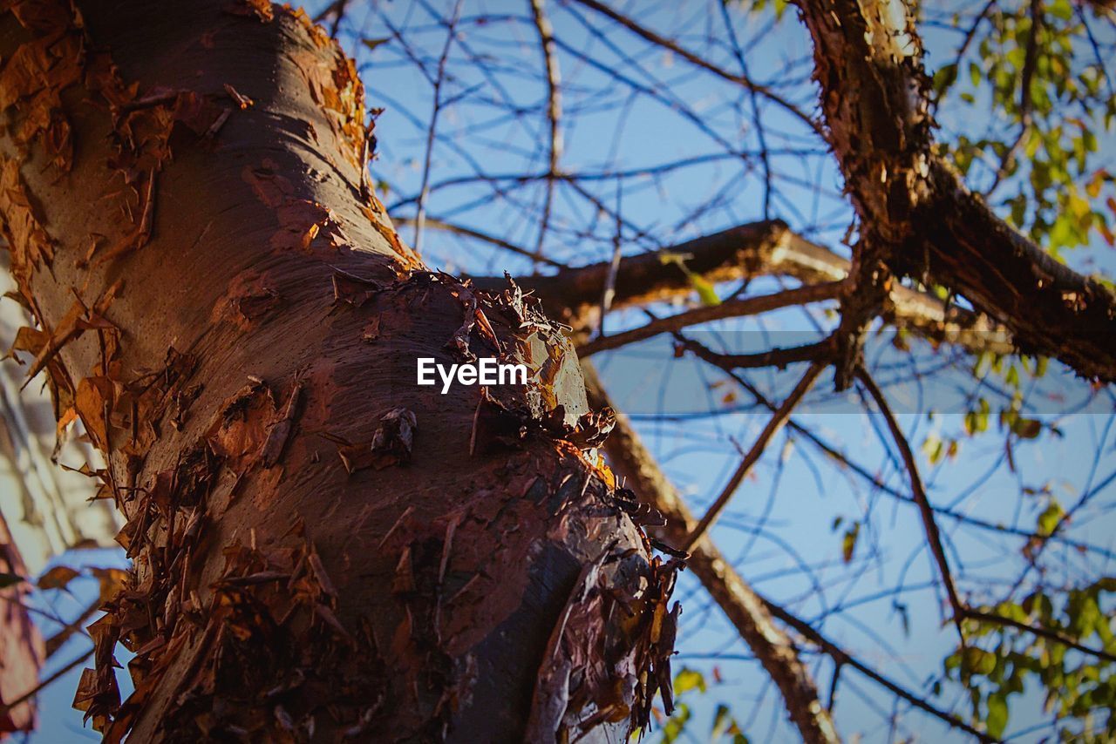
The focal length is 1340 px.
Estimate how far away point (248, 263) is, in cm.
85.3
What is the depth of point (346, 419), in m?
0.746
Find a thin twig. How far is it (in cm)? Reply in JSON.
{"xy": [919, 496], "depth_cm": 136.1}
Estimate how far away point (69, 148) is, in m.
0.937
